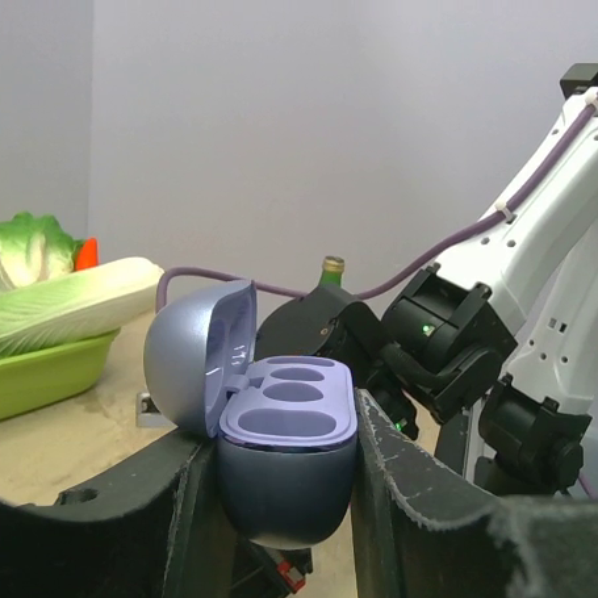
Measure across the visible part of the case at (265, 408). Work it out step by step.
Actual span: about 5.5 cm
Opposite edges: (192, 294), (339, 523)
Span in the image = sqrt((339 - 192)^2 + (523 - 294)^2) = 272 px
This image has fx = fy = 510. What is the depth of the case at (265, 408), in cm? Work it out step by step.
Depth = focal length * actual span / span in the image = 510 * 5.5 / 272 = 10.3 cm
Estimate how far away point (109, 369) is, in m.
0.66
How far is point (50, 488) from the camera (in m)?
0.45
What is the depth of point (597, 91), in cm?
35.7
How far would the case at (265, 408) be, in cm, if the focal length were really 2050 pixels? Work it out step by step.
Depth = focal length * actual span / span in the image = 2050 * 5.5 / 272 = 41.5 cm
